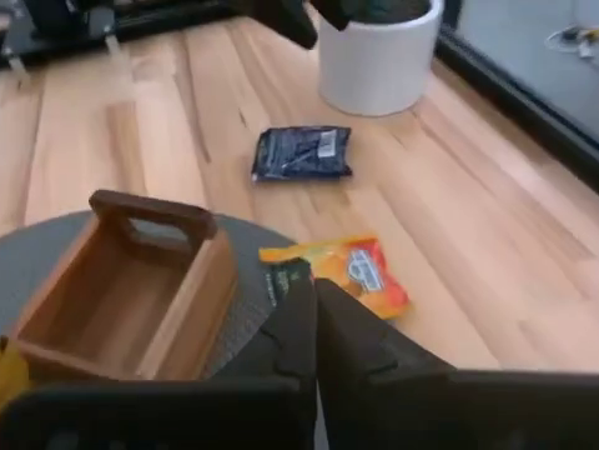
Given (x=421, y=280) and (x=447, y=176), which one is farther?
(x=447, y=176)

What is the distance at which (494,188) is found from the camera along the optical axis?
0.289 meters

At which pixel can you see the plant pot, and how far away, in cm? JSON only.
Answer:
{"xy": [377, 56], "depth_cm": 31.0}

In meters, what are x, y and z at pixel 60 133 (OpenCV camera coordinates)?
(-0.220, -0.084, 0.358)

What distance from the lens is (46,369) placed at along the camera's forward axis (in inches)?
6.59

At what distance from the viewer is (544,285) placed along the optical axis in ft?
0.780

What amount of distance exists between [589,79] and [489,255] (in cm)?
204.8

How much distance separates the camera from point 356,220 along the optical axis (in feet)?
0.902

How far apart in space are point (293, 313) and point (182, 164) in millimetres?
265

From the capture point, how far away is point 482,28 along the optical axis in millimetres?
2190

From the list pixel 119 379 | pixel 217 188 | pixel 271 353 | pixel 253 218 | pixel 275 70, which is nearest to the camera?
pixel 271 353

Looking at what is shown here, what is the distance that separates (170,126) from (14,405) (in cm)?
35.0

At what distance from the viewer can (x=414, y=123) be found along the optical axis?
0.340 meters

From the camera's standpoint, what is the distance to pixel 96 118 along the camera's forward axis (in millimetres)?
371

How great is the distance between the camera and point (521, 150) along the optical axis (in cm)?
31.3

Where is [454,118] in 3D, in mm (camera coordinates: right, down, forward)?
(128, -88, 342)

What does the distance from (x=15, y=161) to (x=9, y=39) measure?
20.4 centimetres
